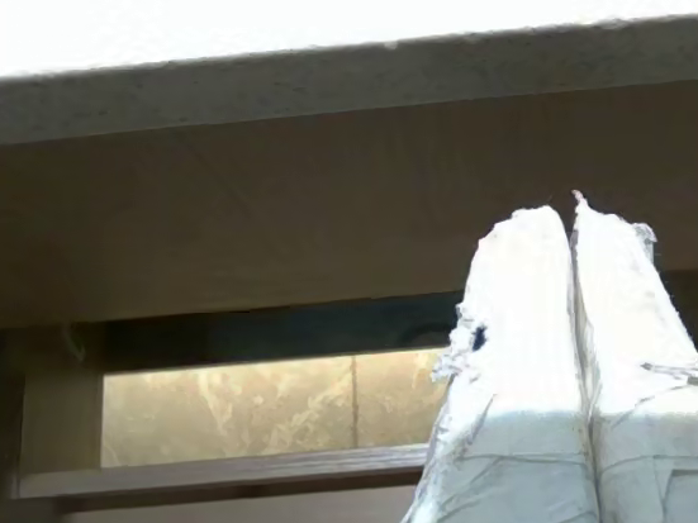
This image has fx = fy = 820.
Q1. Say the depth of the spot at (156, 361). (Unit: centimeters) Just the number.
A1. 84.8

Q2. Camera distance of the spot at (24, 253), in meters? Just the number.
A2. 0.456

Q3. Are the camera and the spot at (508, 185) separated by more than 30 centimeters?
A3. yes

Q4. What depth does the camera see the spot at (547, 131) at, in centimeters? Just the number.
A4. 31.1

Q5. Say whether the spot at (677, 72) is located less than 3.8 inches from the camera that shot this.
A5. no

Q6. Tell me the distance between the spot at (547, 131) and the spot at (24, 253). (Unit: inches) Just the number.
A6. 11.3

